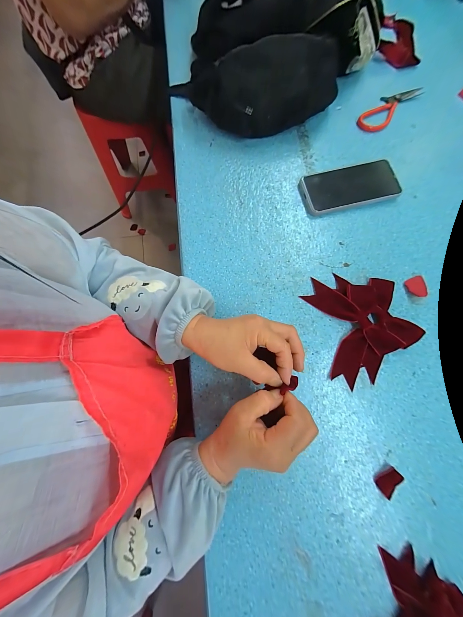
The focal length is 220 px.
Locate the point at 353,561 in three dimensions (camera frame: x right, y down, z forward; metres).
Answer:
(0.149, 0.311, 0.273)

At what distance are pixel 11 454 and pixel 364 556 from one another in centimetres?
39.5

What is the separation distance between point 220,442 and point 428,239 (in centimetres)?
45.0

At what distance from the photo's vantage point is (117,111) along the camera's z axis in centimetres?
67.6

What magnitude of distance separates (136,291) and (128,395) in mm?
122

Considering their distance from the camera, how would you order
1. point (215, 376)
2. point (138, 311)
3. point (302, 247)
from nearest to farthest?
point (138, 311) < point (215, 376) < point (302, 247)

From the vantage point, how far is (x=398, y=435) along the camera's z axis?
0.31 m

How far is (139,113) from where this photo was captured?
0.67 m

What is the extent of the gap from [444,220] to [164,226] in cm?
114.4

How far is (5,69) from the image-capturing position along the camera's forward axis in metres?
1.28

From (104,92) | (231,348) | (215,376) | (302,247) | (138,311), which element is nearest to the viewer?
(231,348)

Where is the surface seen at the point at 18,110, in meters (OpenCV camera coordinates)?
(-1.366, -1.272, 1.428)

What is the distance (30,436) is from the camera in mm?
155

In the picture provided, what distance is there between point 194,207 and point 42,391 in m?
0.33

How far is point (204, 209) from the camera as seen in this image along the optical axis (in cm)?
38.5

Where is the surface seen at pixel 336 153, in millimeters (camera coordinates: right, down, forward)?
(195, -288, 414)

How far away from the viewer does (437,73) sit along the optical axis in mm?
458

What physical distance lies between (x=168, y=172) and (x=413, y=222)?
35.08 inches

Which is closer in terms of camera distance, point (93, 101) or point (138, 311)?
point (138, 311)

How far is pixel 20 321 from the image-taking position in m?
0.17

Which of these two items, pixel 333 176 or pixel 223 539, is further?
pixel 333 176

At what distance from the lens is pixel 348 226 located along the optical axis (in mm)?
379
